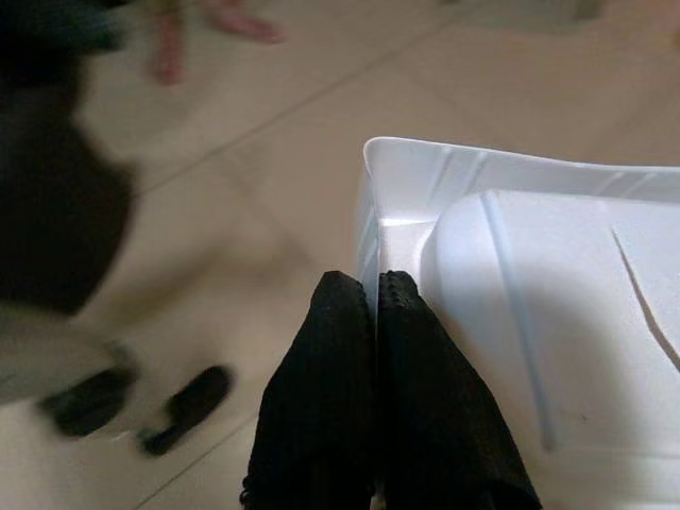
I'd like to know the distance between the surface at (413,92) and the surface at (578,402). 96.6 centimetres
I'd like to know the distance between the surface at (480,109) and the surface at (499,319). 93.4 centimetres
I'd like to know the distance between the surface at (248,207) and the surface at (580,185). 79.9 centimetres
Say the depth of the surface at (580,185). 12.0 centimetres
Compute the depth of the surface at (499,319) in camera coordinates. 9.4 centimetres
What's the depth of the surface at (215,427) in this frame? 68.0 centimetres
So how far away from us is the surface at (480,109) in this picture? 92.7 centimetres
